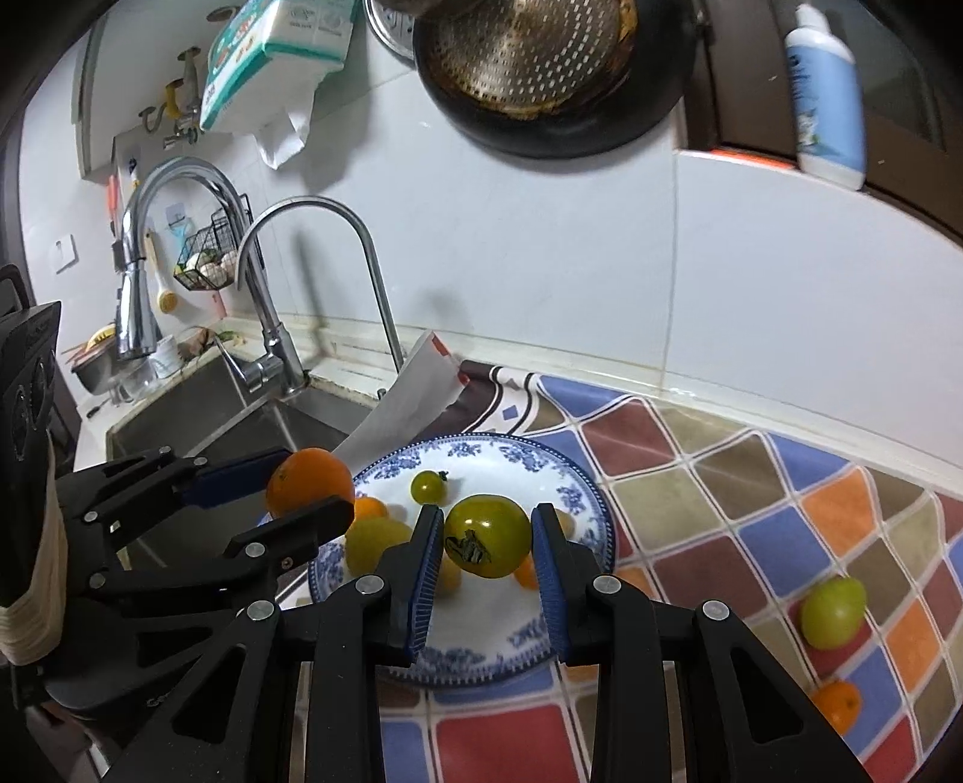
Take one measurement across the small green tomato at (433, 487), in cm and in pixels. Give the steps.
Actual size ≈ 2.9 cm
Opposite edges: (410, 486), (447, 488)
Size in the image = √((447 - 410)² + (488 - 486)²) = 37 px
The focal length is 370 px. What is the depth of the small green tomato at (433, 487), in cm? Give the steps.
Depth = focal length × actual size / size in the image = 370 × 2.9 / 37 = 29.0 cm
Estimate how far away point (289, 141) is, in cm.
29.2
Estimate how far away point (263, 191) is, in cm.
45.2
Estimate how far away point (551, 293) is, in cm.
31.8
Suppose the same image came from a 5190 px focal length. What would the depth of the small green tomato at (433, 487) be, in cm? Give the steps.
Depth = focal length × actual size / size in the image = 5190 × 2.9 / 37 = 406.8 cm
